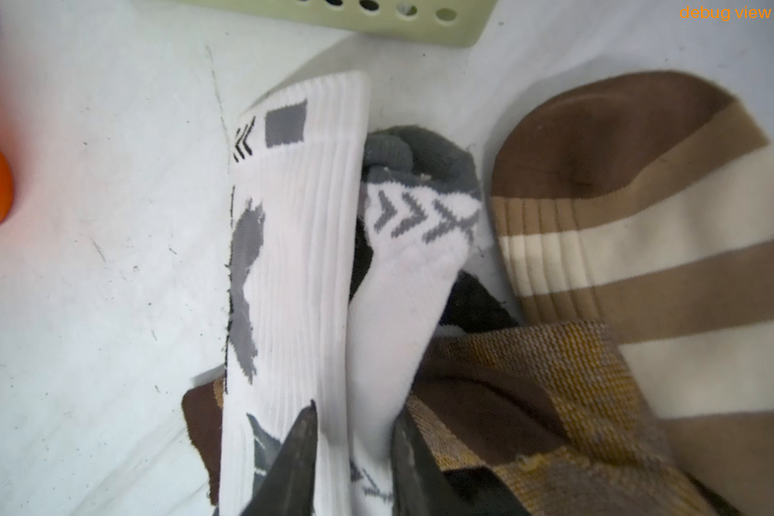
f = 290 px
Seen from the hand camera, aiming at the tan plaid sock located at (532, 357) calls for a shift up.
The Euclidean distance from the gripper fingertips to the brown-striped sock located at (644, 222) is 11.5cm.
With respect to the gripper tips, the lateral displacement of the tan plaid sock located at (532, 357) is 6.0cm right.
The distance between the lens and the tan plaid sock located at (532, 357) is 9.8cm.
